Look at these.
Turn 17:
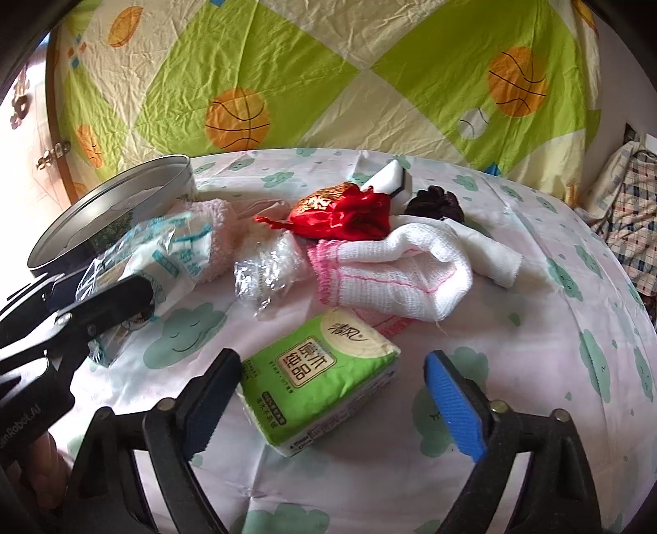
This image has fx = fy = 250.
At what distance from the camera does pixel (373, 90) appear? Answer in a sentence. Along the camera's viewing axis, pixel (373, 90) is 34.9 cm out.
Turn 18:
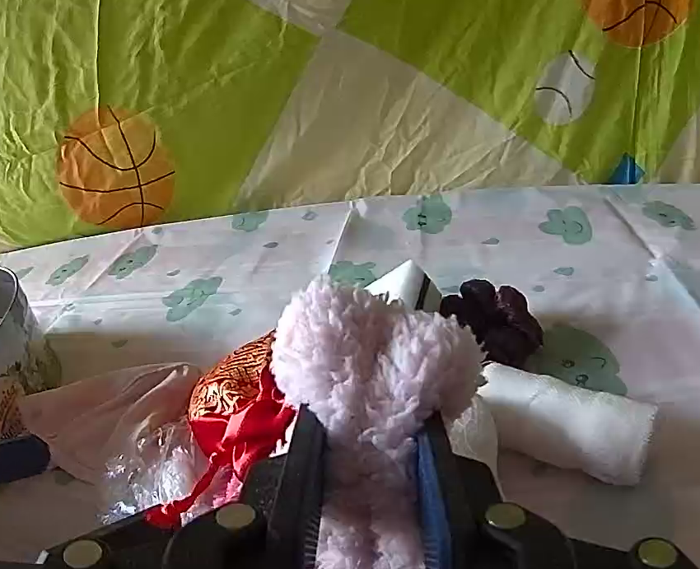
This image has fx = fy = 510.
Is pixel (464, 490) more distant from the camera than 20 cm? no
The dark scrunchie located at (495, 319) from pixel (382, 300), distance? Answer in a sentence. In the real scene, the dark scrunchie located at (495, 319) and pixel (382, 300) are separated by 13.3 cm, point to point.
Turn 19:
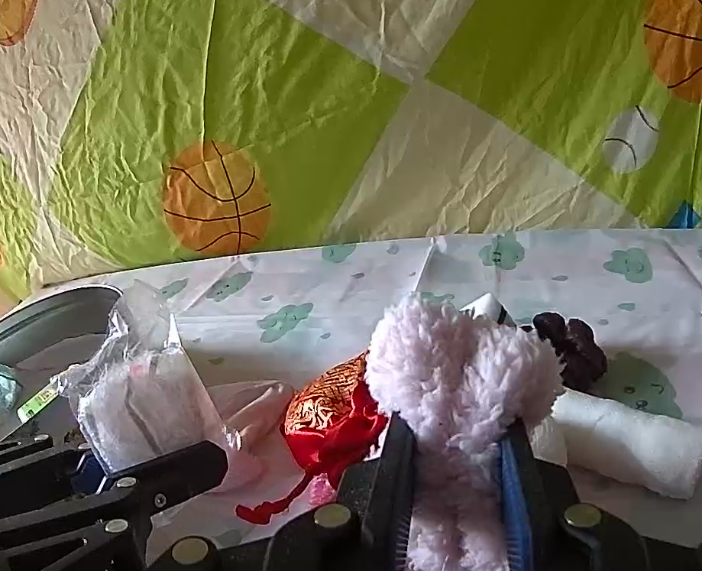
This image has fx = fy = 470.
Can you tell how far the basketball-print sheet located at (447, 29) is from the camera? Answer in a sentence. Measured from the camera, the basketball-print sheet located at (447, 29) is 38.4 cm away.
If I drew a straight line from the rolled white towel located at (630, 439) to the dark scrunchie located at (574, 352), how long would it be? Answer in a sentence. The straight-line distance between the rolled white towel located at (630, 439) and the dark scrunchie located at (574, 352) is 7.4 cm.
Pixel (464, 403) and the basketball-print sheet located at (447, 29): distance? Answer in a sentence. A string stretched from pixel (464, 403) to the basketball-print sheet located at (447, 29) would measure 38.8 cm.
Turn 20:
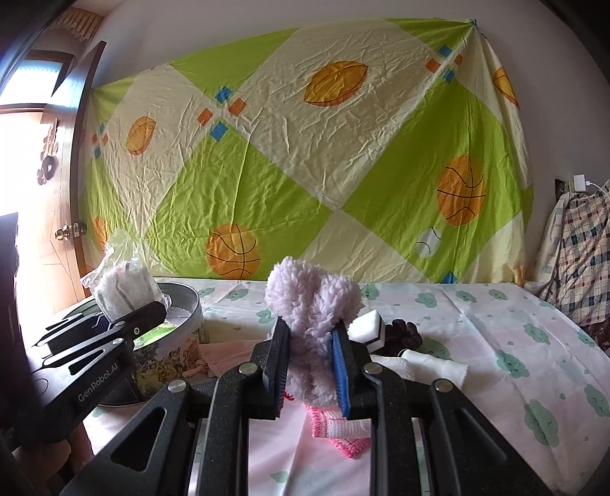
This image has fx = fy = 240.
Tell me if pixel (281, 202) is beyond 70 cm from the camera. no
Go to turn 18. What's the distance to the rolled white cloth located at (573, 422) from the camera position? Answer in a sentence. The distance between the lens and the rolled white cloth located at (573, 422) is 17.4 cm.
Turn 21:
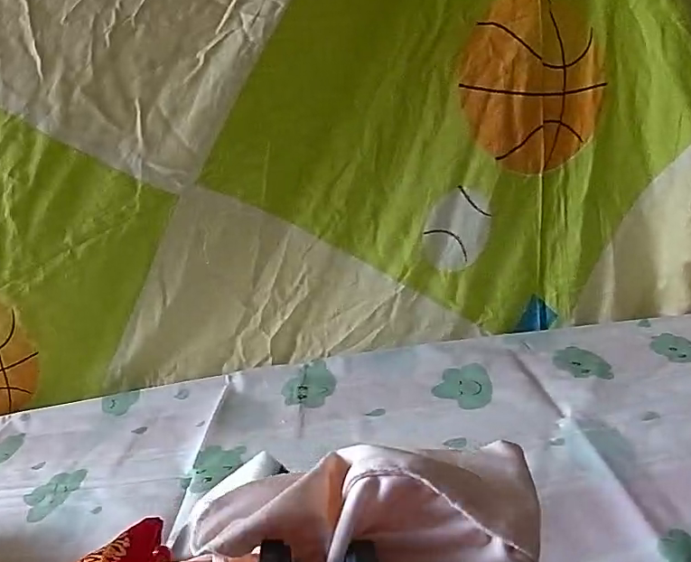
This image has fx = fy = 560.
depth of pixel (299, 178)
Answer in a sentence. Pixel (299, 178) appears at a camera distance of 44.8 cm.
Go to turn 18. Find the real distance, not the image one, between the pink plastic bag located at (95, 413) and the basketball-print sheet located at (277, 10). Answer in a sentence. A straight line from the pink plastic bag located at (95, 413) to the basketball-print sheet located at (277, 10) would be 34.9 cm long.
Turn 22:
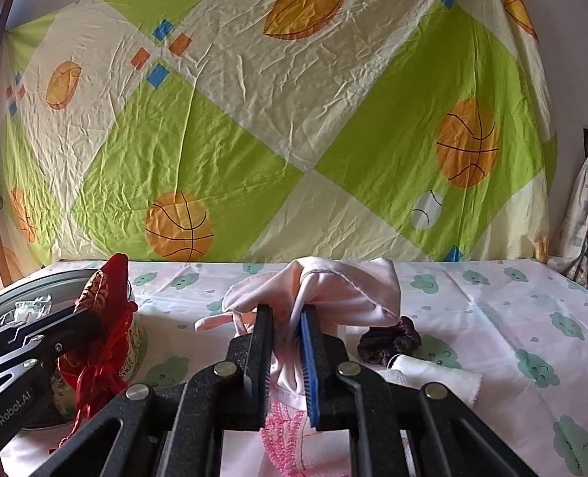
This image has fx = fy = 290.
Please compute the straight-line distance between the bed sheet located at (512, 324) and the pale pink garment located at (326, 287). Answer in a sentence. Measured in 3D, the distance from the bed sheet located at (512, 324) to the pale pink garment located at (326, 287) is 30.8 cm.
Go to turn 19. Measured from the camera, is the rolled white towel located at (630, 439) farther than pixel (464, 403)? yes
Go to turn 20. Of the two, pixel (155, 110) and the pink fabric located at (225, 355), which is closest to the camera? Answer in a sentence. Of pixel (155, 110) and the pink fabric located at (225, 355), the shallower in depth is the pink fabric located at (225, 355).
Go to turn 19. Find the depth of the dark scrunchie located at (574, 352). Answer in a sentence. The camera sees the dark scrunchie located at (574, 352) at a depth of 23.0 cm.
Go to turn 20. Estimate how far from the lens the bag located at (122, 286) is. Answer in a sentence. Measured from the camera, the bag located at (122, 286) is 13.0 cm away.
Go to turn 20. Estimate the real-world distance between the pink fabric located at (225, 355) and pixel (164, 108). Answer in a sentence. The estimated distance from pixel (164, 108) to the pink fabric located at (225, 355) is 65.1 cm.
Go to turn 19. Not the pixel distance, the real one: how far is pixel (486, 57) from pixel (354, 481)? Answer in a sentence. The vector from pixel (486, 57) to pixel (354, 481) has a length of 41.7 cm.
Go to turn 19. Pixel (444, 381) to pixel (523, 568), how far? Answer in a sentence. The straight-line distance between pixel (444, 381) and pixel (523, 568) is 5.4 cm.
